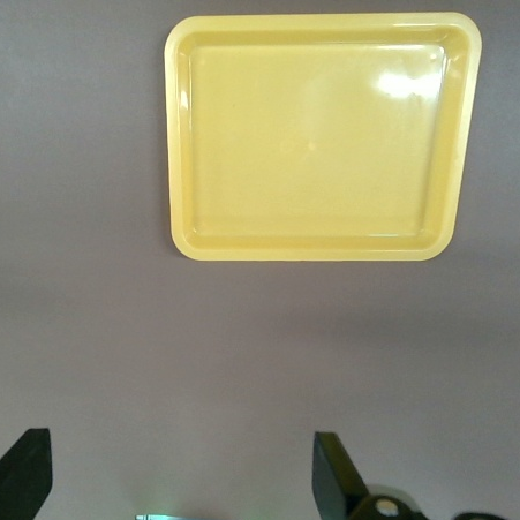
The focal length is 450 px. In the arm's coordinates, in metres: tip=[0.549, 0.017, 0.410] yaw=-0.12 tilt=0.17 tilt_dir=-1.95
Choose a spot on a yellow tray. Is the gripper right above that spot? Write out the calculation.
Yellow tray: at (323, 138)
Spot straight below the gripper: (218, 234)
Gap right in the image ≈ 0.124 m
Gap up in the image ≈ 0.113 m
Image right, in the arm's axes = (cos(yaw), sin(yaw)) = (cos(-0.12), sin(-0.12)) = (0.993, -0.120)
Image up, in the arm's axes = (-sin(yaw), cos(yaw)) = (0.120, 0.993)
Move = gap right * image right + gap up * image up = 0.124 * (0.993, -0.120) + 0.113 * (0.120, 0.993) = (0.137, 0.097) m
Goal = tip + move = (0.549, 0.017) + (0.137, 0.097) = (0.686, 0.114) m
Distance to move = sqrt(0.137^2 + 0.097^2) = 0.168 m
Lined up (within 0.02 m)? 0.168 >= 0.02, so no
